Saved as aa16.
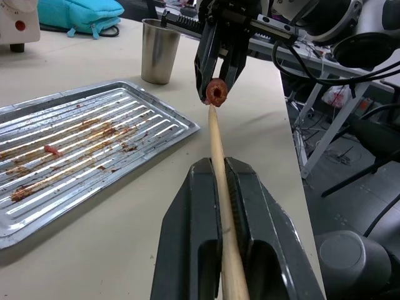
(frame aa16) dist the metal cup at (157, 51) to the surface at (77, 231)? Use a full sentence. A string stretched from the metal cup at (157, 51) to the surface at (77, 231) would measure 11.9 inches.
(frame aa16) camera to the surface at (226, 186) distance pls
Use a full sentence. The camera sees the surface at (226, 186) at a depth of 3.2 inches.
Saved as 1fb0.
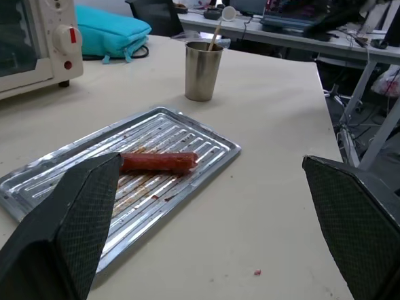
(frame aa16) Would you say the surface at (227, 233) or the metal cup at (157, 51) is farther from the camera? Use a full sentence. As for the surface at (227, 233) and the metal cup at (157, 51), the farther away is the metal cup at (157, 51).
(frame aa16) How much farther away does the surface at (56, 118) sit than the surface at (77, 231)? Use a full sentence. The additional distance from the camera to the surface at (56, 118), beyond the surface at (77, 231), is 3.9 inches.
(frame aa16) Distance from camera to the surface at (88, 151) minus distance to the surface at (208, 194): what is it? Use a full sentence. The difference in camera distance, the surface at (88, 151) minus the surface at (208, 194), is 6.1 inches.
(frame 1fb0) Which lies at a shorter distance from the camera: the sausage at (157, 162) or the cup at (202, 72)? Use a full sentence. Measured from the camera, the closer of the sausage at (157, 162) and the cup at (202, 72) is the sausage.
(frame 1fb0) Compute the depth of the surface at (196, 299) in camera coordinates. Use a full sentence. Along the camera's viewing axis, the surface at (196, 299) is 6.9 inches out.
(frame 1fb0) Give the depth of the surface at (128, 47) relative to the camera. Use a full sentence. From where the picture was taken, the surface at (128, 47) is about 24.2 inches away.
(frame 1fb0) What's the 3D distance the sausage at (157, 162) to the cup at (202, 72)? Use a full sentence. The sausage at (157, 162) and the cup at (202, 72) sit about 8.1 inches from each other.
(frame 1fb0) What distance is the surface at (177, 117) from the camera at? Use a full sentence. By my estimate, the surface at (177, 117) is 15.2 inches from the camera.
